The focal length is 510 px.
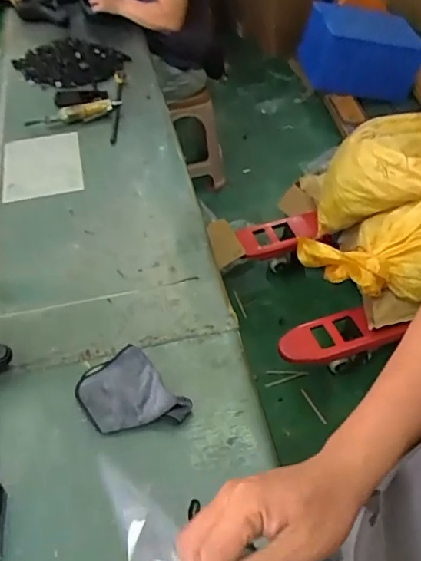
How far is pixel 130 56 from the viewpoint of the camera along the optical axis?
5.998 feet

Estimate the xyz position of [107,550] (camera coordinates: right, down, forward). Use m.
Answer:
(-0.151, 0.397, 0.716)

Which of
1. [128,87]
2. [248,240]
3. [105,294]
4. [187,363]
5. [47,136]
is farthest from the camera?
[248,240]

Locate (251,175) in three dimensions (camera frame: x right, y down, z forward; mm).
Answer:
(196, -491, 2490)

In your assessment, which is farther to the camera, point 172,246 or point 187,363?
point 172,246

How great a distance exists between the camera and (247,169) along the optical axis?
8.213ft

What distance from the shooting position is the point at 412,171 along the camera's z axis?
1.515m

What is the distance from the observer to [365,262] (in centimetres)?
142.7

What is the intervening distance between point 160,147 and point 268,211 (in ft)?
3.313

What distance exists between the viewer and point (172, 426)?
2.797 feet

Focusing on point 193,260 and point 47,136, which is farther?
point 47,136

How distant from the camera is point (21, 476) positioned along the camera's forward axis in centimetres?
80.5

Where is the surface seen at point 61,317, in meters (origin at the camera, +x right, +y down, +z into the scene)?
(-0.294, 0.075, 1.020)

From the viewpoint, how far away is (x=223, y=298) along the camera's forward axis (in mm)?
1065

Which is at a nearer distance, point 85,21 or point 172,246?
point 172,246

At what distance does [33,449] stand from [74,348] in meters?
0.211

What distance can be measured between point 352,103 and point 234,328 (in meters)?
1.997

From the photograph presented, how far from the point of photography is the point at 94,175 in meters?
1.385

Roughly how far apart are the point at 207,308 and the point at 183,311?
0.051 meters

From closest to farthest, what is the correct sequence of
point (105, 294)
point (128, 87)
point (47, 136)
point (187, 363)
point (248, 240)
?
point (187, 363)
point (105, 294)
point (47, 136)
point (128, 87)
point (248, 240)

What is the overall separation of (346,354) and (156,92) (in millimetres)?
1069

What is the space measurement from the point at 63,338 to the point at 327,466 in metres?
0.733

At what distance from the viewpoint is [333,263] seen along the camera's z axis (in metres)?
1.475
